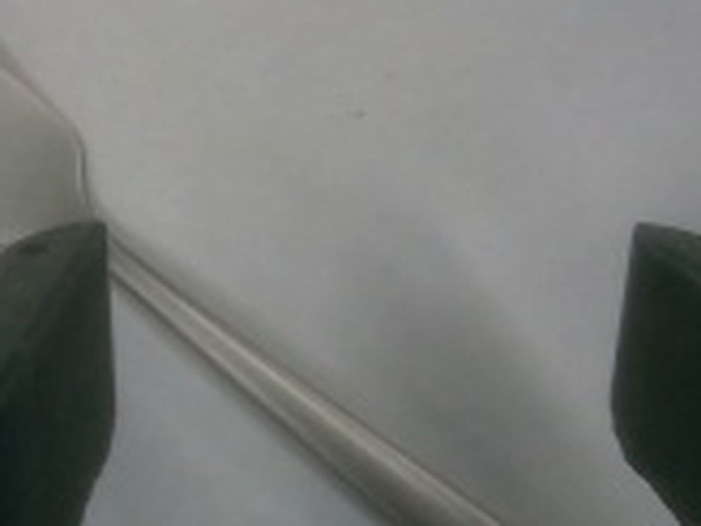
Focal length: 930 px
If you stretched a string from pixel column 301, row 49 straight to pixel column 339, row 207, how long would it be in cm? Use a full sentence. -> distance from pixel column 301, row 49 to pixel column 339, row 207 is roughly 2.6 cm
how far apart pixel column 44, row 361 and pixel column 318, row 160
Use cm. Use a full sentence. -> A string stretched from pixel column 44, row 361 to pixel column 318, row 160 would measure 7.6 cm.
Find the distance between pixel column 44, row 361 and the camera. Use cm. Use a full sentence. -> Looking through the camera, pixel column 44, row 361 is about 7.6 cm away.
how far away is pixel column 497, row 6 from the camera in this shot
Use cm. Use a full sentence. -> From where the picture was taken, pixel column 497, row 6 is about 14.8 cm away.
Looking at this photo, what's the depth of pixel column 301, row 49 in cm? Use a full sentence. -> Pixel column 301, row 49 lies at roughly 14.8 cm from the camera.
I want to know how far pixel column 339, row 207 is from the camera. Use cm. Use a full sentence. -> In camera coordinates, pixel column 339, row 207 has a depth of 14.5 cm.
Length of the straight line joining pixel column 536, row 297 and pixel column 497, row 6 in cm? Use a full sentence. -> The vector from pixel column 536, row 297 to pixel column 497, row 6 has a length of 4.6 cm.
